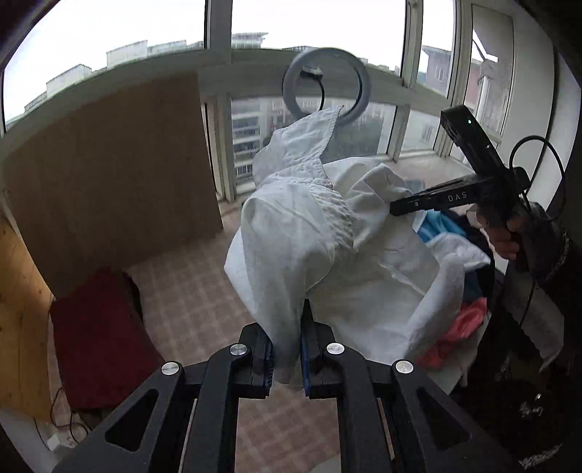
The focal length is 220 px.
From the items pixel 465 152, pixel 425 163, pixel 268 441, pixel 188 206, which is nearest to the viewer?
pixel 465 152

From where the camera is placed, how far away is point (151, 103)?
13.25 inches

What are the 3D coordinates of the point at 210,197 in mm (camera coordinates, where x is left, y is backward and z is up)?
(181, -512, 123)

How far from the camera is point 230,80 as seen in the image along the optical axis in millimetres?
418

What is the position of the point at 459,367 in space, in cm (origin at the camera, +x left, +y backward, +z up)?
(-34.5, -30.0, -23.5)

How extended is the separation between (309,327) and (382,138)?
1113 millimetres

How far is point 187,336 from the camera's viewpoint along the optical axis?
1.183ft

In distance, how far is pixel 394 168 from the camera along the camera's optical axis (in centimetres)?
99.9

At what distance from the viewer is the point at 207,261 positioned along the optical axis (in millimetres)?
498

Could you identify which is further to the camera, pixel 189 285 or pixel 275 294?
pixel 189 285

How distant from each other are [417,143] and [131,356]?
62.48 inches

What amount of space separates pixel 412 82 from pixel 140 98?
1066mm

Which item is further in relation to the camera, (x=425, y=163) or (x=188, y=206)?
(x=425, y=163)

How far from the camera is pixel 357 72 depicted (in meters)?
0.435

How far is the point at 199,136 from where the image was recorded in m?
0.433

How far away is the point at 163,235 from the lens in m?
0.483

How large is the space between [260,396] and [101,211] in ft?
1.707
